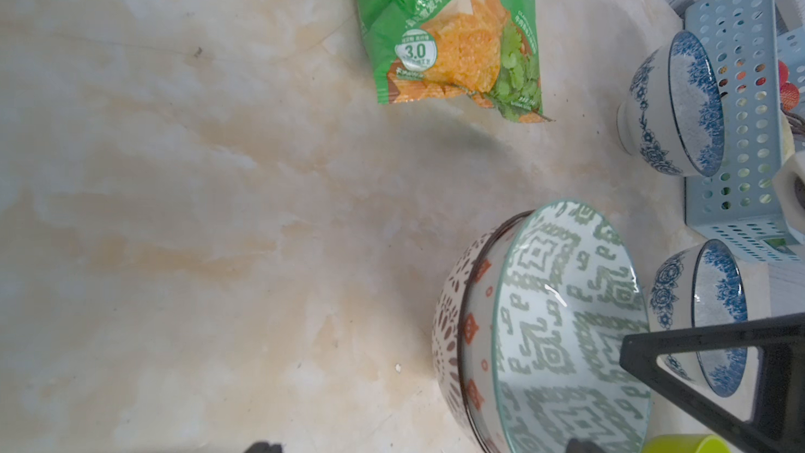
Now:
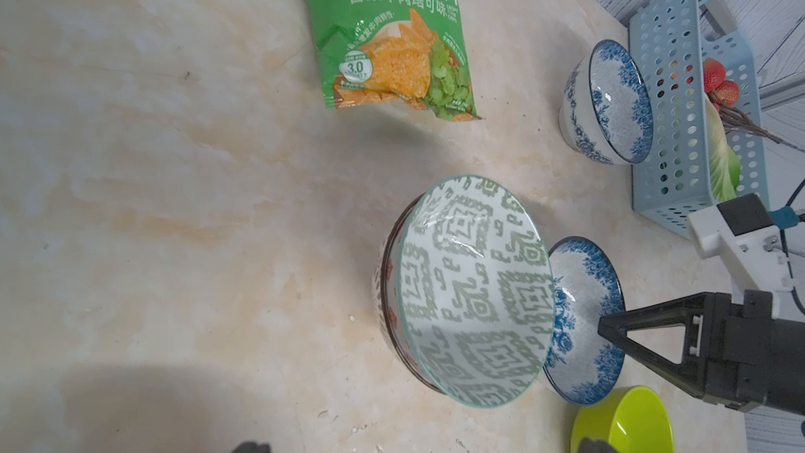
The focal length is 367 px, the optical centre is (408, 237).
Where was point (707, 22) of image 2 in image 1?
[775, 16]
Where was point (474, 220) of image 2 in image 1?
[553, 250]
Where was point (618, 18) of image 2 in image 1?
[673, 7]
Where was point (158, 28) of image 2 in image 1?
out of view
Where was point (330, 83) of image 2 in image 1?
[384, 70]
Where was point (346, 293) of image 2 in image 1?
[392, 336]
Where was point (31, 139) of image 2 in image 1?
out of view
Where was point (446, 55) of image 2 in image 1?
[518, 40]
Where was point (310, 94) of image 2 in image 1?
[352, 83]
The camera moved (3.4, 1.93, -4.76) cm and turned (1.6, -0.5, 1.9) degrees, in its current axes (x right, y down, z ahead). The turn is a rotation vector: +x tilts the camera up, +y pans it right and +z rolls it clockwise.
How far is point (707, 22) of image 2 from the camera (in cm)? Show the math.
Same point in image 1: (775, 16)
Lens distortion: small, but non-square pixels can throw off triangulation
Depth by eye ~ 51.9 cm
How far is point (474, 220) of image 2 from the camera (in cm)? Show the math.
Same point in image 1: (553, 250)
Lens distortion: small
Corrected for the turn = (553, 250) rotated by (-1.6, 0.5, -1.9) degrees = (557, 255)
Shift in x = 557 - 474 = 83 px
Pixels from centre = 557 - 408 = 149 px
Depth = (focal length * move right - pixels from centre * move ahead) / shift = (367 * 3.4 - 149 * (-4.76)) / 83 = (1247.8 - (-709.24)) / 83 = 1957.04 / 83 = 23.6 cm
